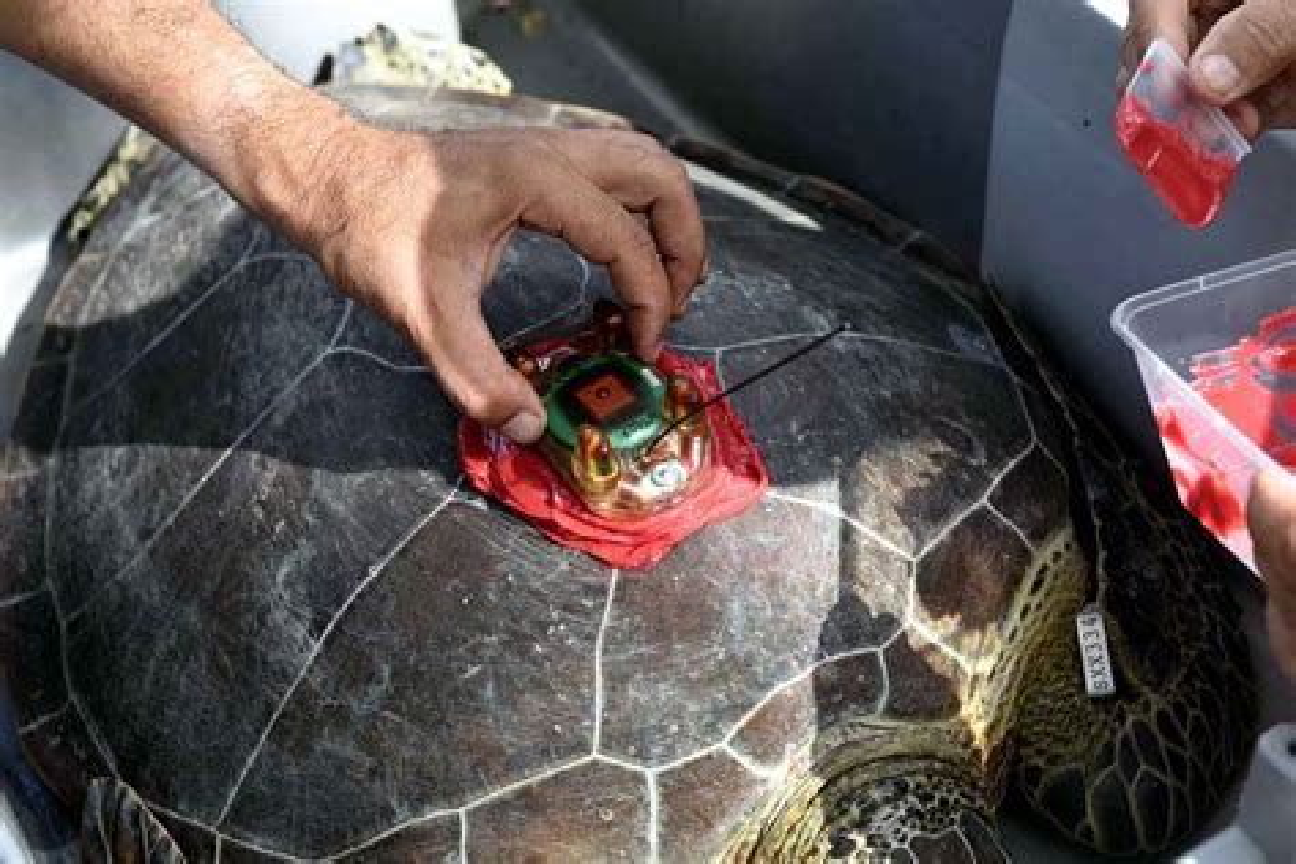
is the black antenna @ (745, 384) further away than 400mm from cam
Yes.
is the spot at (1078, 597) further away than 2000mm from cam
No.
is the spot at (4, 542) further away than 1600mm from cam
No.
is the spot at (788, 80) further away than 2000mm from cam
No.
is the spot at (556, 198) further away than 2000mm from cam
No.
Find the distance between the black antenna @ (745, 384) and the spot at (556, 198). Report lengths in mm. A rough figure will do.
Close to 113mm.
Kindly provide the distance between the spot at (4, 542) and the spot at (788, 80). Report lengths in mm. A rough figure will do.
My estimate is 440mm.
